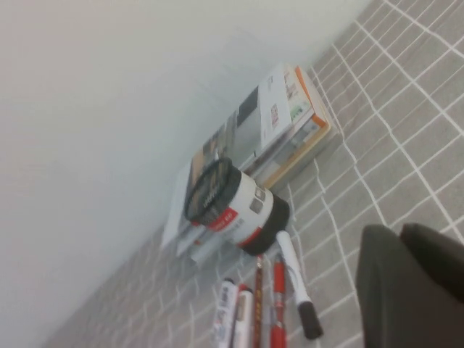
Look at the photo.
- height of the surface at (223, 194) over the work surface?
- about 9 cm
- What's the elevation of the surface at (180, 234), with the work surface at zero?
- about 5 cm
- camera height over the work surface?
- about 26 cm
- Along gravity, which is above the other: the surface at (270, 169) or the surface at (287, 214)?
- the surface at (270, 169)
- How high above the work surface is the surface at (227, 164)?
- about 10 cm
